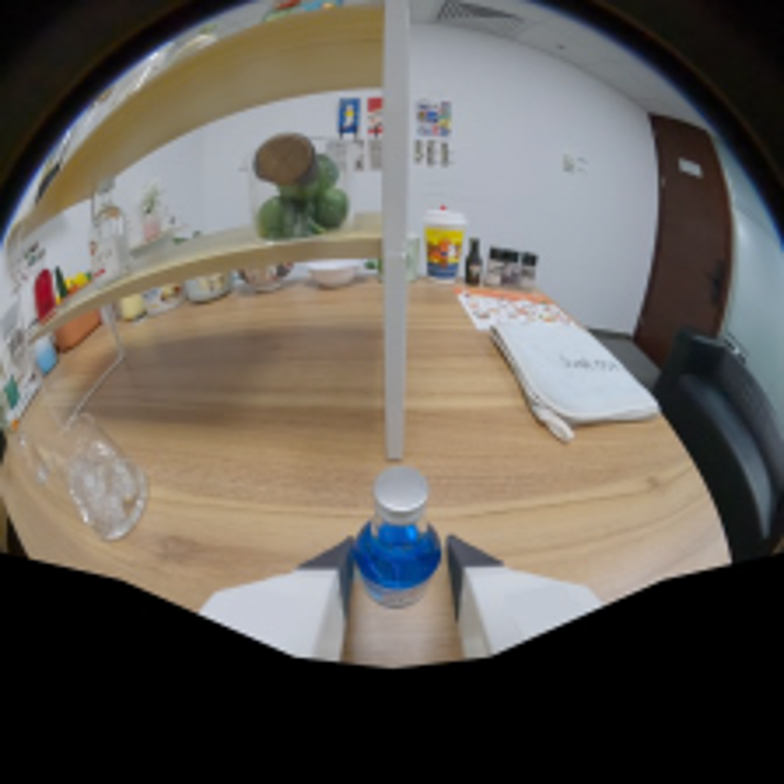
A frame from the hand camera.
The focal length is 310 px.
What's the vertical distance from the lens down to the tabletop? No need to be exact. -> 18 cm
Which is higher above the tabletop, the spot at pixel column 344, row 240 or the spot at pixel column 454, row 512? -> The spot at pixel column 344, row 240
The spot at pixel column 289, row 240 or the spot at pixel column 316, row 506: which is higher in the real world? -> The spot at pixel column 289, row 240
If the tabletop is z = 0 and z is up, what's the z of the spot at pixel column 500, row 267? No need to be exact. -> 5 cm
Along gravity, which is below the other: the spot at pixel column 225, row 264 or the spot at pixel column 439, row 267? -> The spot at pixel column 439, row 267
